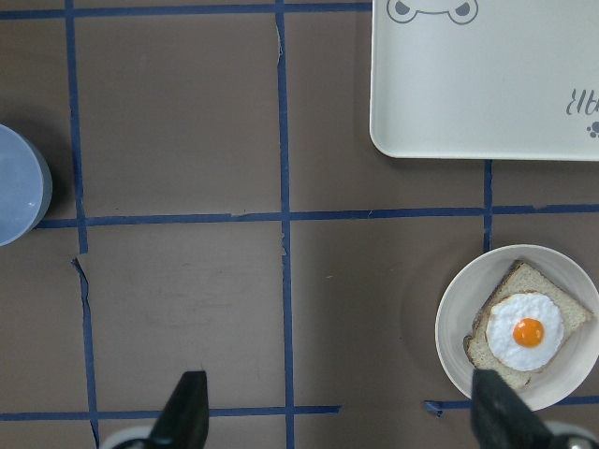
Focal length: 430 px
In this photo, is the gripper on the right or the left side of the bread at (522,278)?
Answer:
Left
Is it true that advancing the gripper 16 cm would make its fingertips undershoot the bread at (522,278)? Return a boolean.
Answer:
True
Going from the bread at (522,278) to the plate at (474,282), what are the camera-frame left/right, up/down and forward/back distances?
Answer:
Left by 5.0 cm, down by 0.7 cm and forward by 1.4 cm
